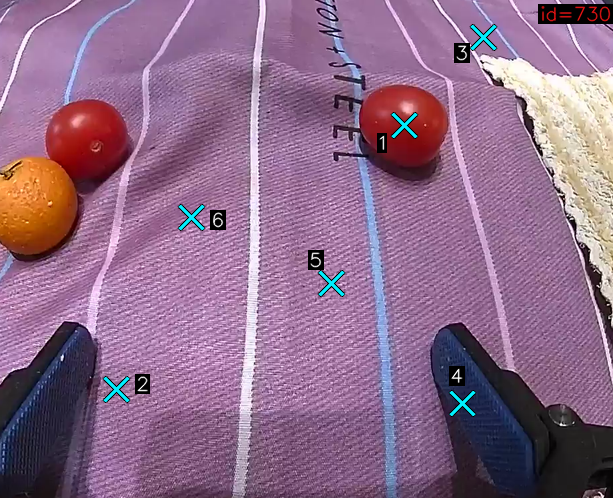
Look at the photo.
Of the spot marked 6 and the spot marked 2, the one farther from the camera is the spot marked 6.
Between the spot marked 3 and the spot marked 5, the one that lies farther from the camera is the spot marked 3.
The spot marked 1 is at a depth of 14.0 centimetres.
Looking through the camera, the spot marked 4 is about 9.4 centimetres away.
